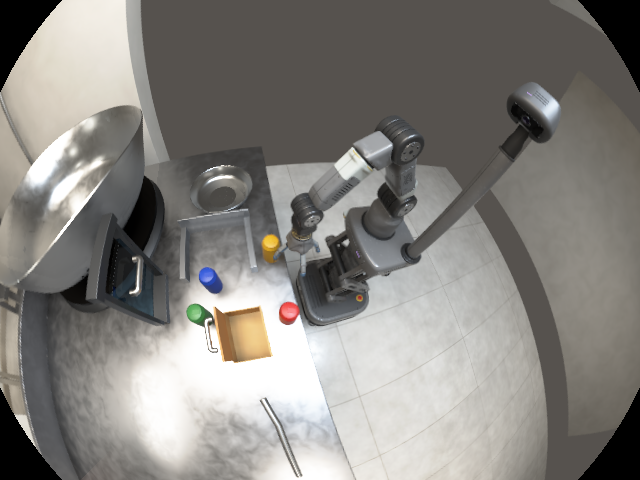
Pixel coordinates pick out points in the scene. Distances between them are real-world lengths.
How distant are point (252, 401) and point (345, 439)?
1167mm

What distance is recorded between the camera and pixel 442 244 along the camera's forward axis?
2.18 meters

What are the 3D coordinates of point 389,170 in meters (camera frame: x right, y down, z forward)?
(0.179, -0.179, 0.508)

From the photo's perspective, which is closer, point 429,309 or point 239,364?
point 239,364

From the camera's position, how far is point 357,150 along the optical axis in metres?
0.40

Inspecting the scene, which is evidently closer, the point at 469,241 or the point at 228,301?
the point at 228,301

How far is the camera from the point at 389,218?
682 millimetres

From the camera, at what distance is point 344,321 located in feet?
5.09

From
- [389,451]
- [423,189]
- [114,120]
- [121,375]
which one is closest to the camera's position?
[121,375]

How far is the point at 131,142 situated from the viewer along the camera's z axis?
391mm

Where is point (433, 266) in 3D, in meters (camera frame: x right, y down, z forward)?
(1.187, 0.277, 1.993)

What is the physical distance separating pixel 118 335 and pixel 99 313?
147 millimetres

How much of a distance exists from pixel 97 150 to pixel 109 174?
2.318 feet

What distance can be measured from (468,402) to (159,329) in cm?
247.3

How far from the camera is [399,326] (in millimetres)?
1602

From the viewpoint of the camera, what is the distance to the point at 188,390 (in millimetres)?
467

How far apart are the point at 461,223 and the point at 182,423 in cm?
327.2

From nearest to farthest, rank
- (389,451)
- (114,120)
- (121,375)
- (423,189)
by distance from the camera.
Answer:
(121,375)
(114,120)
(389,451)
(423,189)

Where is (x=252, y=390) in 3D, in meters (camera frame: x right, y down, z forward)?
(-0.210, 0.469, 0.523)

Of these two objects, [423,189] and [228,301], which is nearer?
[228,301]

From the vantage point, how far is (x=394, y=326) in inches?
62.83

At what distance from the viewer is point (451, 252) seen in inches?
84.73

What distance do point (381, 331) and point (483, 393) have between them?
148.9 cm
